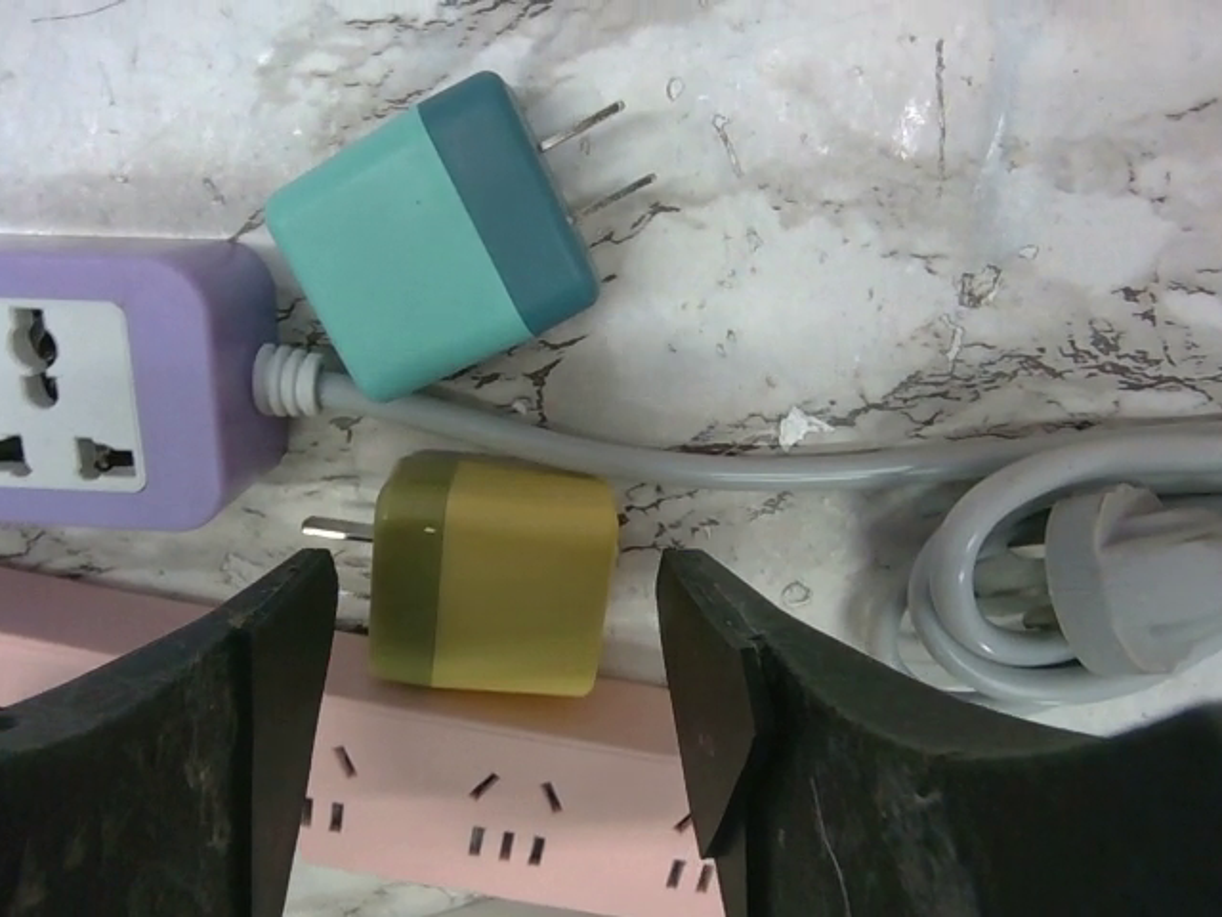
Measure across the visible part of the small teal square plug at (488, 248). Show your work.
Physical span: about 4.0 cm
Edges: (412, 109), (536, 336)
Span in pixels = sqrt((536 - 412)^2 + (336 - 109)^2) = 259 px
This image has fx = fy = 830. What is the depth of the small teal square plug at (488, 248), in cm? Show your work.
Distance = focal length * physical span / span in pixels = 830 * 4.0 / 259 = 12.8 cm
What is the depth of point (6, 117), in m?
0.156
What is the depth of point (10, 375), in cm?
14.0
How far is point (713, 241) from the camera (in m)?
0.158
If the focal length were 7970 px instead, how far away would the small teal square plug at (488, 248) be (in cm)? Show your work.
Distance = focal length * physical span / span in pixels = 7970 * 4.0 / 259 = 123.1 cm
